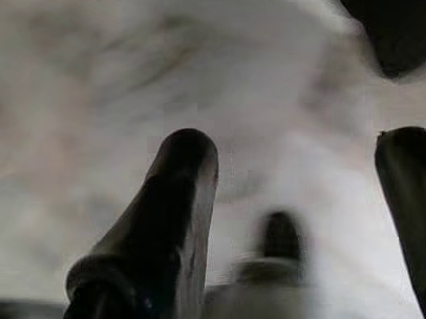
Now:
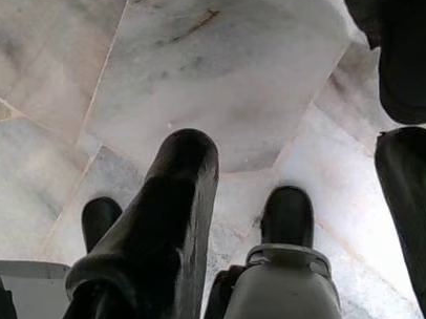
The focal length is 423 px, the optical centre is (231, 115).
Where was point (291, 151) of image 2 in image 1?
[276, 173]
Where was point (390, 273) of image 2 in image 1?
[389, 280]
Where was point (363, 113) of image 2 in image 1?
[340, 128]
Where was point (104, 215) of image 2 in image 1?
hidden
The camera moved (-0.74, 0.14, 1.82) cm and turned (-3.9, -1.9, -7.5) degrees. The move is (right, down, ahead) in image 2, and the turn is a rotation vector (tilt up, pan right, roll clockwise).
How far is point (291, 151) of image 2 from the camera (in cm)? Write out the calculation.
Same point in image 1: (276, 173)
Lens distortion: small
With the camera's turn undone = (276, 173) rotated by (3.9, 1.9, 7.5) degrees = (284, 150)
Disparity in x = 284 - 291 = -7 px, too small to triangulate
Estimated depth ≈ 62.5 cm
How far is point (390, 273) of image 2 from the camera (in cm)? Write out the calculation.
Same point in image 1: (389, 280)
Lens distortion: small
With the camera's turn undone = (389, 280) rotated by (3.9, 1.9, 7.5) degrees = (380, 269)
Disparity in x = 380 - 390 = -10 px
Pixels from centre = 380 - 231 = 149 px
Depth = (focal length × move right - pixels from centre × move ahead) / disparity = (423 × (-0.74) - 149 × 1.82) / (-10) = (-313.02 - 271.18) / (-10) = -584.2 / (-10) = 58.4 cm
